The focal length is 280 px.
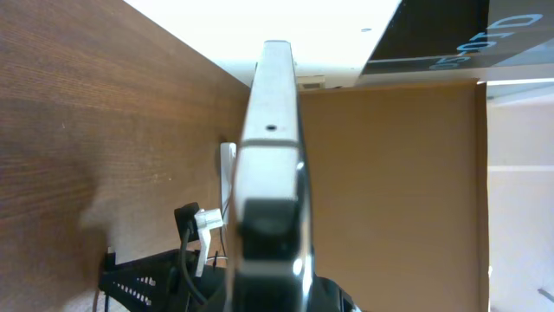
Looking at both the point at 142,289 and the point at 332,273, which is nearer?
the point at 332,273

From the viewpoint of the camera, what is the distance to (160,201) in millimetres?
445

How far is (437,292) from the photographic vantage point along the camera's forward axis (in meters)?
0.987

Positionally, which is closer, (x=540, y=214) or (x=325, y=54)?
(x=325, y=54)

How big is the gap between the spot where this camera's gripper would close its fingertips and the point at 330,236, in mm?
1013

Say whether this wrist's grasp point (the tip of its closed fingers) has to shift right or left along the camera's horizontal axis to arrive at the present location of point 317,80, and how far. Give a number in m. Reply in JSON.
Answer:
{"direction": "right", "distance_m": 0.121}

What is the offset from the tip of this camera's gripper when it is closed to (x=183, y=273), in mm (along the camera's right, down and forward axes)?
(-101, 92, 206)

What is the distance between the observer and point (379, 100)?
1016 mm

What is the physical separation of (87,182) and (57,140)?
0.057 m

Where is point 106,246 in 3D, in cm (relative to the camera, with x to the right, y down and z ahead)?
(-20.6, 10.8, 33.6)

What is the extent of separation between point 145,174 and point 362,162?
78.8 cm

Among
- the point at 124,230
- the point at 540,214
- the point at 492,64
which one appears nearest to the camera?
the point at 124,230

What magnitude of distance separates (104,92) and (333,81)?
738mm

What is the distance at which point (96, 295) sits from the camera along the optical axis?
319 millimetres

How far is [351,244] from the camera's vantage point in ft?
3.402

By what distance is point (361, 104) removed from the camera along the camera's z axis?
3.371ft

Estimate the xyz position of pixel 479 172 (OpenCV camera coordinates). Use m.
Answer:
(0.684, 0.052, 0.941)

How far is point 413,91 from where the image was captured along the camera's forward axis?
99.4 cm

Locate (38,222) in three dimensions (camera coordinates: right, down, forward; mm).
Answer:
(-220, 61, 256)

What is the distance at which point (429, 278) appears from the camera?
98.9 centimetres

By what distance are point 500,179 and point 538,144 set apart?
388 millimetres

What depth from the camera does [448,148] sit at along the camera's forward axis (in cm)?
96.6

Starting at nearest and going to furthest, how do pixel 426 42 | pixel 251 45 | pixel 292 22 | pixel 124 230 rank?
1. pixel 124 230
2. pixel 292 22
3. pixel 251 45
4. pixel 426 42

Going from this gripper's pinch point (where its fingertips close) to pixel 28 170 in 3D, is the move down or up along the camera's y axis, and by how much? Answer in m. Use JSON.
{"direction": "up", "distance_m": 0.021}

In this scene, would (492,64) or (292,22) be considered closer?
(292,22)

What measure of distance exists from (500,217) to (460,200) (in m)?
2.038

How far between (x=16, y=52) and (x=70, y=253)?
196mm
